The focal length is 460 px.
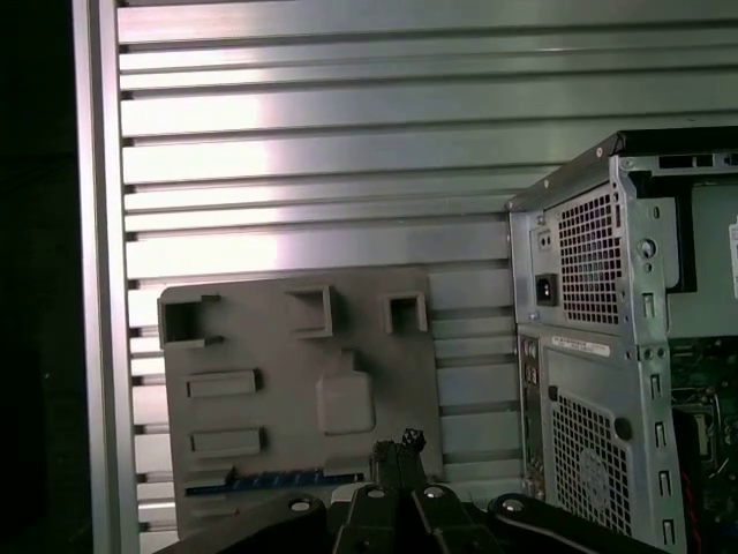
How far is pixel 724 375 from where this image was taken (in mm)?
368

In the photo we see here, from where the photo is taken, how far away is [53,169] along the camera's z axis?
118.8 cm

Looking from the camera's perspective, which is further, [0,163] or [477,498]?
[0,163]

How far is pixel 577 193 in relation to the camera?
0.287 m

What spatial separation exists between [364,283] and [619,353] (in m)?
0.200

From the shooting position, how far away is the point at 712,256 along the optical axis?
22.6 centimetres

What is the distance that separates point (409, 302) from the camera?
35.8 centimetres

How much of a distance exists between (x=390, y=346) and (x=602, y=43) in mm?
320

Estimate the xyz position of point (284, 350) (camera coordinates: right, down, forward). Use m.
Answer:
(-0.069, 0.055, 0.370)

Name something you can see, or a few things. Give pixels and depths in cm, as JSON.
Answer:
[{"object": "tray", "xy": [266, 335], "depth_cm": 37.0}]

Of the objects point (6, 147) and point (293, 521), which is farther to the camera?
point (6, 147)

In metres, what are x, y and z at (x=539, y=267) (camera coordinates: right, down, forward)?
(0.133, -0.012, 0.356)

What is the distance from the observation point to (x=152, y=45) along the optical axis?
383mm

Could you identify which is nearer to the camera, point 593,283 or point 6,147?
point 593,283

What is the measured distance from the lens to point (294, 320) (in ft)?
1.217

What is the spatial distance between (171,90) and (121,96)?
0.140 feet

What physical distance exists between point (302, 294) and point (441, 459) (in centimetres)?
17.5

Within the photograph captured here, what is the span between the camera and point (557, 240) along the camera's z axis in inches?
12.69
